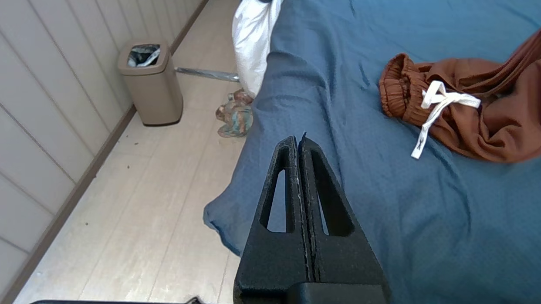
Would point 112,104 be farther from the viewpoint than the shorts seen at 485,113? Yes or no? Yes
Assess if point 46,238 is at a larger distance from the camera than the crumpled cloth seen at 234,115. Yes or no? No
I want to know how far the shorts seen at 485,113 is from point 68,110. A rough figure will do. 1.06 m
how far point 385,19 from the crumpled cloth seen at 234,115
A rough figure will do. 0.67 m
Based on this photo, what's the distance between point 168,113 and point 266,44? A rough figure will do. 0.50 m
